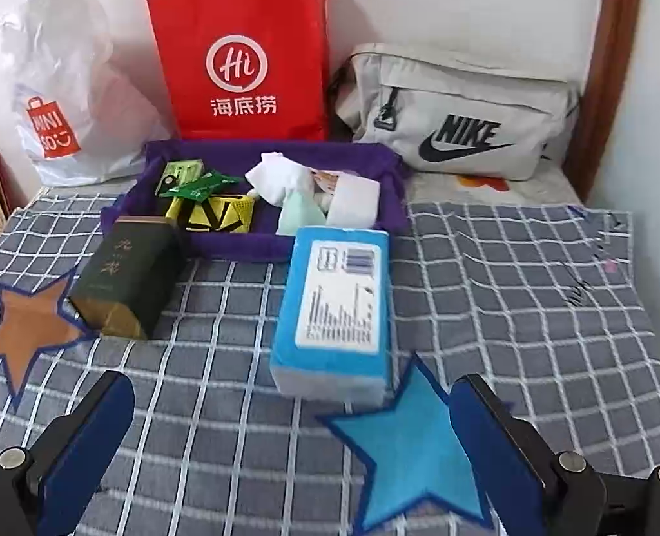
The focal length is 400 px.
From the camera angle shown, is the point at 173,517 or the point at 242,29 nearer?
the point at 173,517

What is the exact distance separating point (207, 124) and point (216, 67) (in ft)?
0.314

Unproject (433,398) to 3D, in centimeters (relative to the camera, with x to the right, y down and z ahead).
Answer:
(9.1, 11.3, 32.5)

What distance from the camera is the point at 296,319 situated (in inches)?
12.44

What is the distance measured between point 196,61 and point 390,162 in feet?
0.983

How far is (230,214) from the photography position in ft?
1.470

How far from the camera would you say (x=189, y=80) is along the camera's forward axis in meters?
0.492

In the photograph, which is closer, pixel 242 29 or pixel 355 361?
pixel 355 361

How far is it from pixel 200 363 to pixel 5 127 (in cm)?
78.3

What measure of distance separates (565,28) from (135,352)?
795 mm

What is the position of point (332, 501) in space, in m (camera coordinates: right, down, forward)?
(0.006, 0.177, 0.265)

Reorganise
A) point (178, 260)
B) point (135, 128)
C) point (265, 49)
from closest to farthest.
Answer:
1. point (178, 260)
2. point (265, 49)
3. point (135, 128)

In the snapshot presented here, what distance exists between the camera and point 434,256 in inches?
17.42

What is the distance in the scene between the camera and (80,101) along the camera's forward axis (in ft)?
1.369

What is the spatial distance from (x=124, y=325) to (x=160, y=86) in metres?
0.466

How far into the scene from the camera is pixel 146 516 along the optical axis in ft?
0.800

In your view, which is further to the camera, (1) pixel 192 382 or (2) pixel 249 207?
(2) pixel 249 207

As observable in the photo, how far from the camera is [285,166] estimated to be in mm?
444

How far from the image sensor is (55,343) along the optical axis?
0.349 metres

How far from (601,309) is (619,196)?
12.84 inches

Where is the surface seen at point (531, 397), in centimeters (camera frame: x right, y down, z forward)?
(18.7, 11.7, 31.9)

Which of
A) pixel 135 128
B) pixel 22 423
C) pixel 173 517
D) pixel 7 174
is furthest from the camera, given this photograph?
pixel 7 174

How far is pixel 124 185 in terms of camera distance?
1.783 feet
